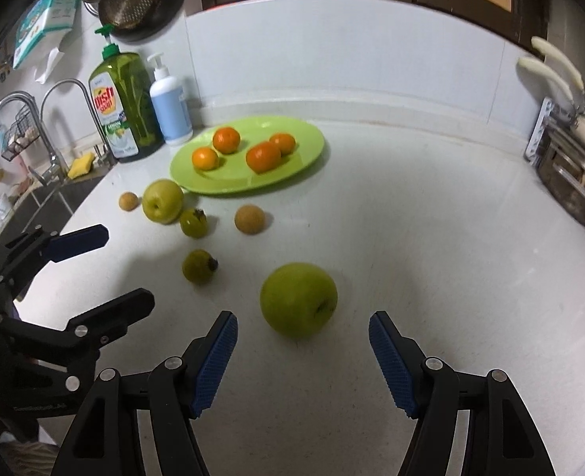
[request] From this vantage point, how far off is pixel (385, 294)?
[A] 18.0 cm
[B] 34.7 cm
[reply] A
[request] Which of pixel (385, 402) and pixel (386, 102) is the camera farther from?
[A] pixel (385, 402)
[B] pixel (386, 102)
[reply] B
[request] Hey, which is nearer the camera, pixel (250, 51) or pixel (239, 217)?
[A] pixel (250, 51)
[B] pixel (239, 217)
[reply] B
